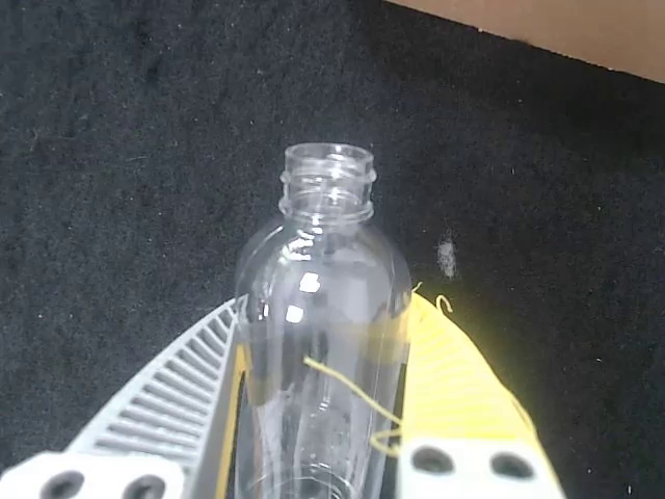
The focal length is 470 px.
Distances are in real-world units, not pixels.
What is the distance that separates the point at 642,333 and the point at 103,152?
8.29 inches

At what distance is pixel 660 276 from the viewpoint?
0.577ft

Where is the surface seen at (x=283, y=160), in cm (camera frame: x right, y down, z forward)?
(-1.4, -3.0, 17.2)

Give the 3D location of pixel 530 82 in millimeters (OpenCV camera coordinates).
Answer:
(75, -57, 170)

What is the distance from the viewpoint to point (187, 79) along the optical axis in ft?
0.557

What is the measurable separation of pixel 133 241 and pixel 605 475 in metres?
0.201

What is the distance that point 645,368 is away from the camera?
179mm

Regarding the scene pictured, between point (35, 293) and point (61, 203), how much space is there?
0.116 feet

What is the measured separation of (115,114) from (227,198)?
4.9 centimetres

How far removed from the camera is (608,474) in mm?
182

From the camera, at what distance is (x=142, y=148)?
0.172 meters

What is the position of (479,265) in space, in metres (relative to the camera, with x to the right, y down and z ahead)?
(0.059, 0.008, 0.175)

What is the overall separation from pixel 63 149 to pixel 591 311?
0.203 m

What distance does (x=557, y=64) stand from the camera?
169 mm

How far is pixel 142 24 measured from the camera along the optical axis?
16.8 centimetres

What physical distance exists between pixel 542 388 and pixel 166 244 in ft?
0.496

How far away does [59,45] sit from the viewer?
16.9 cm

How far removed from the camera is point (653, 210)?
17.4 cm
